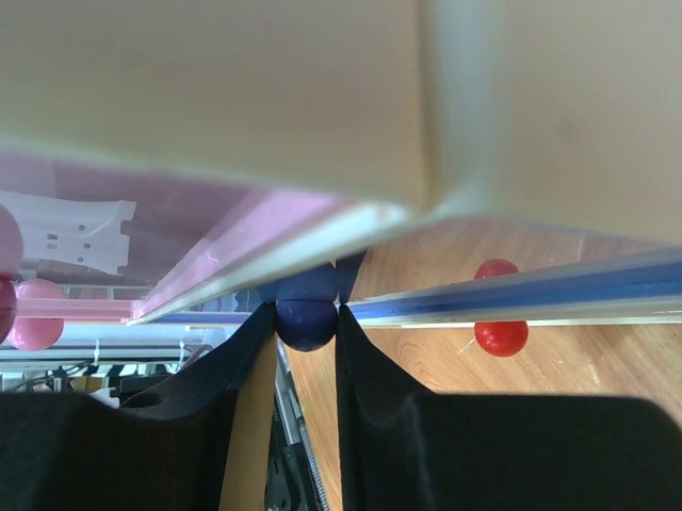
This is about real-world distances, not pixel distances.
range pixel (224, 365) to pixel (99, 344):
77 cm
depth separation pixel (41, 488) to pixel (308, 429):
37 cm
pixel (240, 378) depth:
9 cm
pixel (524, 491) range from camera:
3 cm
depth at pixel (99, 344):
75 cm
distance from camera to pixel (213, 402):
7 cm
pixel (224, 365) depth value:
9 cm
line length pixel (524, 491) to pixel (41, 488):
3 cm
